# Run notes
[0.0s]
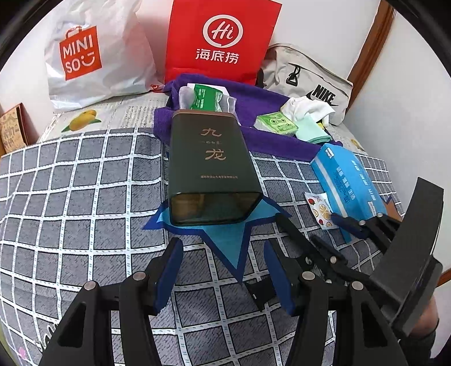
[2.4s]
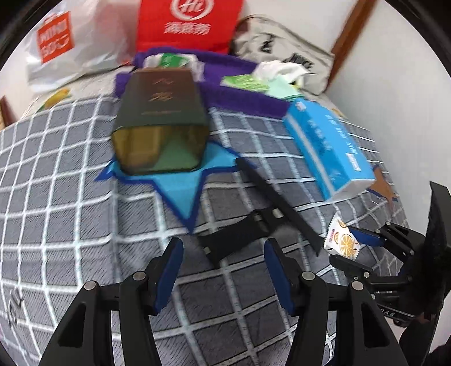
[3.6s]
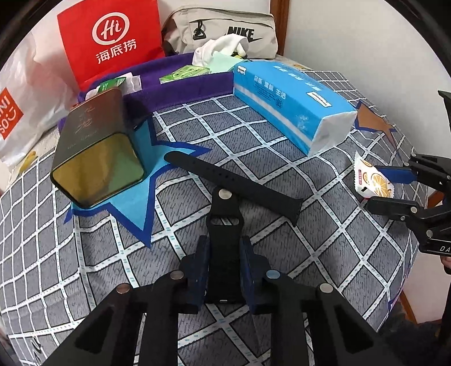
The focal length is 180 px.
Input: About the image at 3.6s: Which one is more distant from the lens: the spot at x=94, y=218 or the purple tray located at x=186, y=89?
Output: purple tray located at x=186, y=89
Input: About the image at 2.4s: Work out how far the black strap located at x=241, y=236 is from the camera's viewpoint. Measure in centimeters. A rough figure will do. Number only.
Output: 14
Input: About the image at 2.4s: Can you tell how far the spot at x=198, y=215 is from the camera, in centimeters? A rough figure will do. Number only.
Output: 15
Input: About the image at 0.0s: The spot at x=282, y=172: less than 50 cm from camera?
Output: Yes.
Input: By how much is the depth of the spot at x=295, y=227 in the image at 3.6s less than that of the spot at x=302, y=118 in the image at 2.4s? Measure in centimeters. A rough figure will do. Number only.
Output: 10
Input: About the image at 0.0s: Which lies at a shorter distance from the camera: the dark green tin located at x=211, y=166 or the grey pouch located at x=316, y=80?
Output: dark green tin
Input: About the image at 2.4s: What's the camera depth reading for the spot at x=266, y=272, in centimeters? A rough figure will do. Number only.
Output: 14
